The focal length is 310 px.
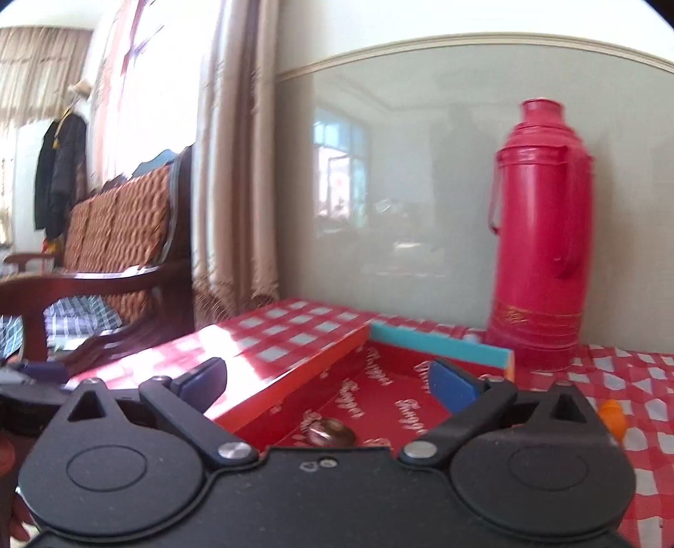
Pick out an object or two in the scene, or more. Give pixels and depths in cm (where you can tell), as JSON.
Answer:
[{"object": "dark brown fruit", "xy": [330, 430], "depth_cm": 22.4}, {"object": "tall red thermos", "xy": [539, 274], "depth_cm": 33.4}, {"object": "red cardboard box", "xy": [294, 375], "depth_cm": 24.9}, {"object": "orange fruit", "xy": [613, 418]}]

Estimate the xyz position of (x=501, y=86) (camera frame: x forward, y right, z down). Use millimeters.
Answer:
(435, 298, -340)

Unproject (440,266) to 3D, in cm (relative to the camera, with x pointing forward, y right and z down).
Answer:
(55.4, 18.9, -1.5)

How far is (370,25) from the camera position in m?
0.55

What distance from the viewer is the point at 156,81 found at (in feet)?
3.92

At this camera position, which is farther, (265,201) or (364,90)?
(265,201)

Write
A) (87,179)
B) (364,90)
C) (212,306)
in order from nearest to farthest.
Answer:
(364,90)
(212,306)
(87,179)

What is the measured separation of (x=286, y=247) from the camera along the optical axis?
738 millimetres

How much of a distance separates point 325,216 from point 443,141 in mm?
292

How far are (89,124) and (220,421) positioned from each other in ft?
7.45

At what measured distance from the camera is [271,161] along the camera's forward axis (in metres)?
0.66

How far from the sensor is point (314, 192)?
0.68m

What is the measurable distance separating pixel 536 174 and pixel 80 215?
6.690 feet

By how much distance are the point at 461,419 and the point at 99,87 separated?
235.6 centimetres

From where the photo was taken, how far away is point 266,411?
22.0cm

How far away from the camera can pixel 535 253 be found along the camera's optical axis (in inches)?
13.16

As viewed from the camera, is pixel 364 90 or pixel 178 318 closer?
pixel 364 90

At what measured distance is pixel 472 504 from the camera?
0.123 ft
